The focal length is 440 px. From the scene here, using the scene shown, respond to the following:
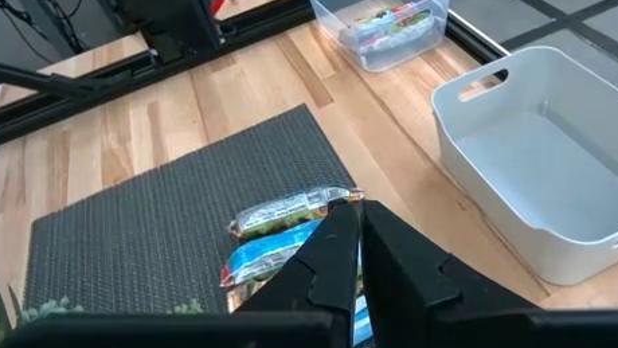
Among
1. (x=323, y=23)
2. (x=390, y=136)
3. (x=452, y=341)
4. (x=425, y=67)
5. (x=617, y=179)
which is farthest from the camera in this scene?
(x=323, y=23)

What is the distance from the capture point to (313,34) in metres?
0.66

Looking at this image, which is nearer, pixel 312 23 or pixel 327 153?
pixel 327 153

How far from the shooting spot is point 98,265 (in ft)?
1.53

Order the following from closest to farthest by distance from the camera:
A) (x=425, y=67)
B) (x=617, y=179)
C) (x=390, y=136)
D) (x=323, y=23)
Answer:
(x=617, y=179) → (x=390, y=136) → (x=425, y=67) → (x=323, y=23)

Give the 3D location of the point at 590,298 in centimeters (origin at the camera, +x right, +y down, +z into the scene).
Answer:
(21.9, 9.7, 33.6)

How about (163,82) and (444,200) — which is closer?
(444,200)

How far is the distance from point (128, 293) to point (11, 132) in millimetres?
386

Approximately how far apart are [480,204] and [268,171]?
0.754ft

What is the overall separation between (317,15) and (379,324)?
0.62 metres

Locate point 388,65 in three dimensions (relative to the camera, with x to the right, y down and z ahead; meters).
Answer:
(0.106, -0.145, 0.570)

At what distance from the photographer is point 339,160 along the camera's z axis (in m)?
0.49

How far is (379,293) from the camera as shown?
87 millimetres

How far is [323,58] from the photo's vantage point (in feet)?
2.02

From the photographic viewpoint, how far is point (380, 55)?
557 millimetres

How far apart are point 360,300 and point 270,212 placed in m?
0.13

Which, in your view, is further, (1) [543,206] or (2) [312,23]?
(2) [312,23]

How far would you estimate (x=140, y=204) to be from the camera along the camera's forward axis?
1.677 ft

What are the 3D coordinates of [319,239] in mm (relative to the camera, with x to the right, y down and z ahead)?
(2, 12, 83)

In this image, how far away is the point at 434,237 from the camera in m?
0.40

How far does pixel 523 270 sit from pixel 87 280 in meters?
0.42

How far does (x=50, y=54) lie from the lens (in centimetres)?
173.5

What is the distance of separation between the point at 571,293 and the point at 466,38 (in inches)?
13.63
